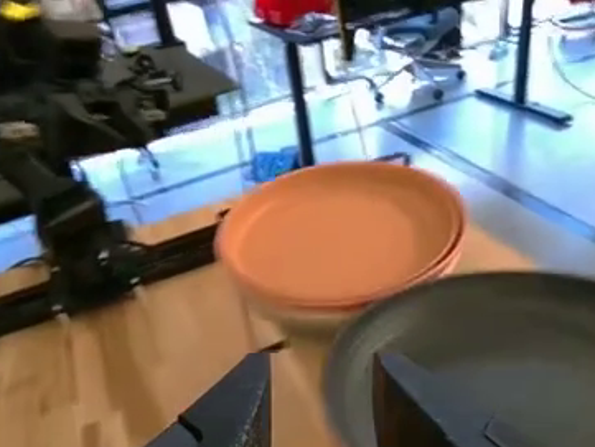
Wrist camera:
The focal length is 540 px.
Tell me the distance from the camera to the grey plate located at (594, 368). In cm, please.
27.9 cm
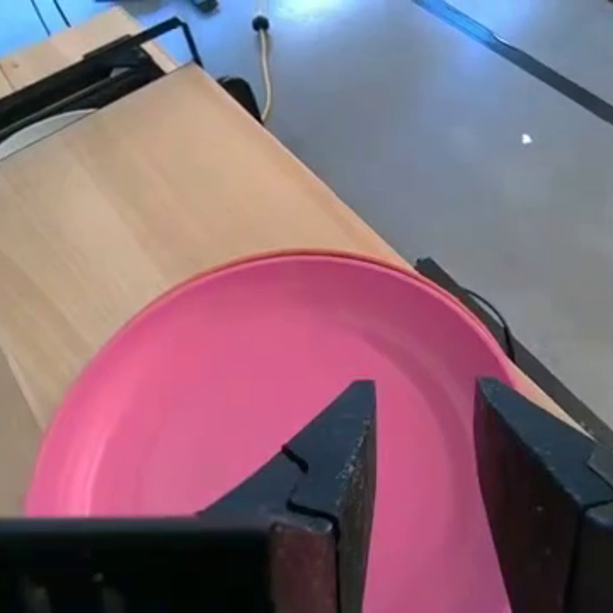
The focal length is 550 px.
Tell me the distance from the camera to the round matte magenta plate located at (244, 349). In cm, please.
25.8 cm
